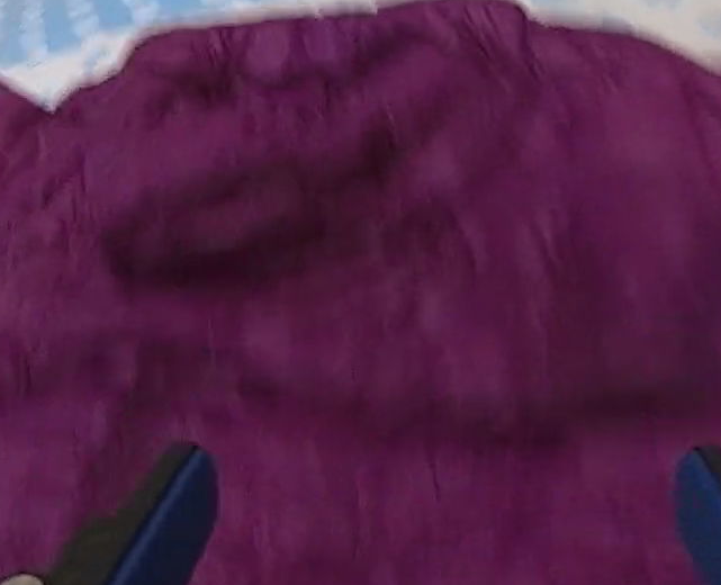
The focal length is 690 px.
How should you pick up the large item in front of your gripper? Pinch a fold and lift slowly.
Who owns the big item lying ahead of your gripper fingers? I can't tell who owns it from the photo.
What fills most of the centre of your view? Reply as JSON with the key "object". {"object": "wrinkled purple fabric item"}
Which sits in front relative to the camera, the surface at (276, 362) or the surface at (427, 442)? The surface at (427, 442) is nearer.
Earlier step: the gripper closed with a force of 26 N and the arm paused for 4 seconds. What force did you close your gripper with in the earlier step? I closed the gripper with a force of 26 N.
